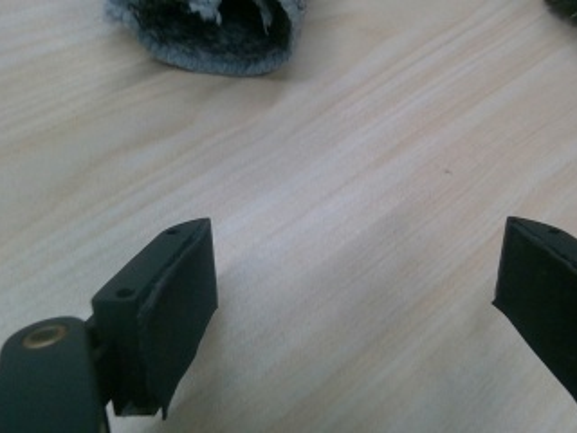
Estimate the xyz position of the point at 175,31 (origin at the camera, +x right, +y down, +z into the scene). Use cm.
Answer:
(-4.1, -6.8, 14.7)

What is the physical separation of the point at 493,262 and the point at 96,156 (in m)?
0.141

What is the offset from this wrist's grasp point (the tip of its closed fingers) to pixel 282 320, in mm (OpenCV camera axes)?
(-20, 24, 7)

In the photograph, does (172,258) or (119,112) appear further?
(119,112)

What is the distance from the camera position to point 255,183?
0.448ft

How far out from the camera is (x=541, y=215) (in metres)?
0.145

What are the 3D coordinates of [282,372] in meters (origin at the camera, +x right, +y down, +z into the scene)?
(-0.002, 0.045, 0.113)

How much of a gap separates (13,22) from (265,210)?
11.8cm

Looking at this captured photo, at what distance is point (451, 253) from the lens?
13.4cm

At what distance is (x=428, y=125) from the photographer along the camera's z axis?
0.156 metres

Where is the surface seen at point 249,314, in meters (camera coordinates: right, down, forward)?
(-0.011, 0.030, 0.119)

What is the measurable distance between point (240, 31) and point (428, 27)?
0.091 m

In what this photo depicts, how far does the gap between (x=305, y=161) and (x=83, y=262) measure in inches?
3.07

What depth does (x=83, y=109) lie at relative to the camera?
0.459 ft

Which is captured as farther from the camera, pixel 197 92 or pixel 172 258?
pixel 197 92

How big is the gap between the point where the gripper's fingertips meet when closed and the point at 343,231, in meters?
0.021

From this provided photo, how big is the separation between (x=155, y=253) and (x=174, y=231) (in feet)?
0.037

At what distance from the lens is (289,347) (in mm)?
116

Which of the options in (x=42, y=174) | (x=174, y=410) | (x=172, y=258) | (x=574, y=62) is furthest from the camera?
(x=574, y=62)

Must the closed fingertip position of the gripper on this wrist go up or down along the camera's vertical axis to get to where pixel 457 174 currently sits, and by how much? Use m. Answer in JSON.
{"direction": "up", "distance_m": 0.024}

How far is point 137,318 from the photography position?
6.5 centimetres

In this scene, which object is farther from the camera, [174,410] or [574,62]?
[574,62]

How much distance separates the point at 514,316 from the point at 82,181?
131 millimetres

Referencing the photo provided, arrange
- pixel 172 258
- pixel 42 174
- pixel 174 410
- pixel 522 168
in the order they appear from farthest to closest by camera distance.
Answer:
1. pixel 522 168
2. pixel 42 174
3. pixel 174 410
4. pixel 172 258

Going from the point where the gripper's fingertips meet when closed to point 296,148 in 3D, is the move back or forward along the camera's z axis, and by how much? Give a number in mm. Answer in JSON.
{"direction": "forward", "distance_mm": 32}

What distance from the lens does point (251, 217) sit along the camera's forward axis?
131 millimetres

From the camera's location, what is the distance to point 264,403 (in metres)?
0.109
